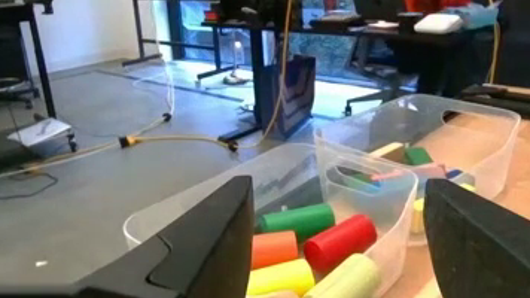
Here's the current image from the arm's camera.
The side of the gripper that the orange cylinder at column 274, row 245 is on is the left.
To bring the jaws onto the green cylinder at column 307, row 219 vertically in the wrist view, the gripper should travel 166 mm down.
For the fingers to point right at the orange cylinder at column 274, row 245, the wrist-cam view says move down.
